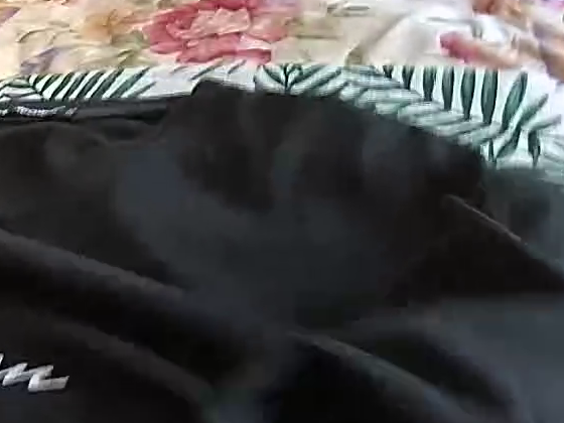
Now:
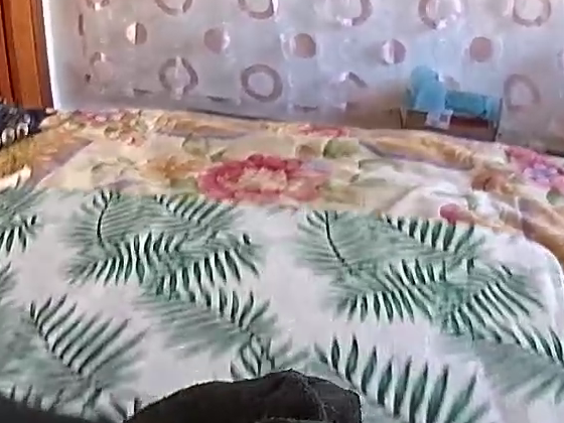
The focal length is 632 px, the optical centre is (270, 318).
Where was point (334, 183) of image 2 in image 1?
[307, 17]
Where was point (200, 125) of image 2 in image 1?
out of view
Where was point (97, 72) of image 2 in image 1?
out of view
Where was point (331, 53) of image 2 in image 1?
out of view
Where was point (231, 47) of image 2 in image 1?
out of view
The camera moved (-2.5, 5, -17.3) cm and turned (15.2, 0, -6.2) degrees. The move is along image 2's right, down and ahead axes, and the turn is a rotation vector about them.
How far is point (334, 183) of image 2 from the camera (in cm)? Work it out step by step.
Match in image 1: (307, 17)
Lens distortion: too large to triangulate
Depth by eye ~ 118.8 cm
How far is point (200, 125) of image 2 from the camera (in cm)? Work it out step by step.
Match in image 1: out of view, so can't triangulate
Depth by eye ~ 143.1 cm
